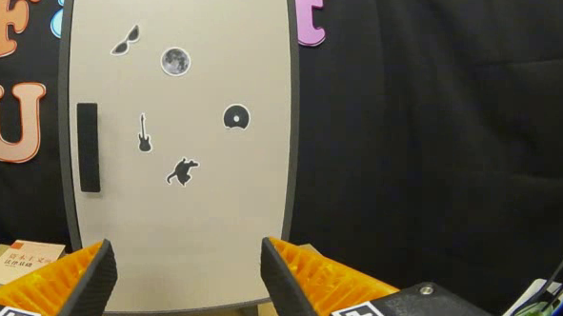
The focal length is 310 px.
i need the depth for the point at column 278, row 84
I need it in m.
roughly 0.506 m
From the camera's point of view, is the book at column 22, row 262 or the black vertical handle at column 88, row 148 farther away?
the book
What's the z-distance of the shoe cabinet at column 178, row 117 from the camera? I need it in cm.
roughly 44.9 cm
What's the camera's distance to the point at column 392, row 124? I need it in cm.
roughly 129.0 cm
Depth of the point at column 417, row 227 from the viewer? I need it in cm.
roughly 121.0 cm
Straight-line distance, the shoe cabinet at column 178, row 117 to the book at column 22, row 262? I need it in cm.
roughly 59.3 cm
